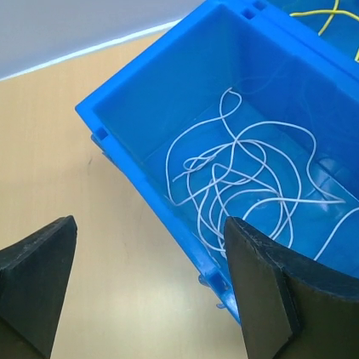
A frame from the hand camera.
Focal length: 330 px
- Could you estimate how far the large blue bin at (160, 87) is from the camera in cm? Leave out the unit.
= 27.8
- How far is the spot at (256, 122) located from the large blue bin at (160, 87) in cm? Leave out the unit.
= 11.2
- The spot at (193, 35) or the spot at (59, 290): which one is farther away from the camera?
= spot at (193, 35)
